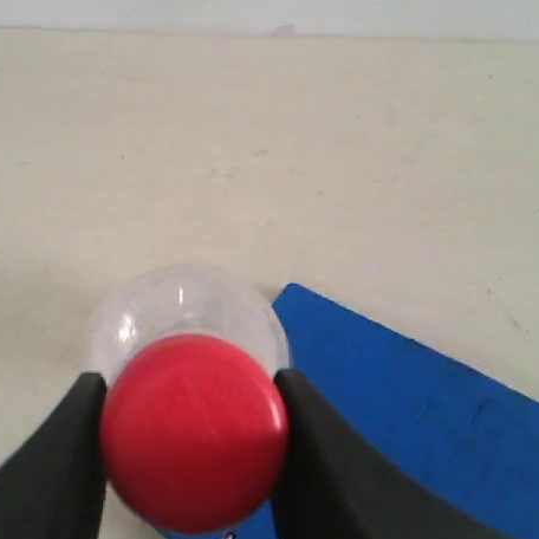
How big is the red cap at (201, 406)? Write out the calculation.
Physical span ≈ 3.2 cm
Edge pixels: (169, 528), (219, 339)
Span in the image = √((219 − 169)² + (528 − 339)²) = 196 px
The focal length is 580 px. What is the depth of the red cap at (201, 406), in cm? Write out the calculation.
Distance = focal length × physical span / span in the image = 580 × 3.2 / 196 = 9.5 cm
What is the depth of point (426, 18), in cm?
43.4
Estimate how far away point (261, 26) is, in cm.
48.9
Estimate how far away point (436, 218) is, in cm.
36.0
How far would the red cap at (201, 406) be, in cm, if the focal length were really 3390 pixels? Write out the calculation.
Distance = focal length × physical span / span in the image = 3390 × 3.2 / 196 = 55.3 cm
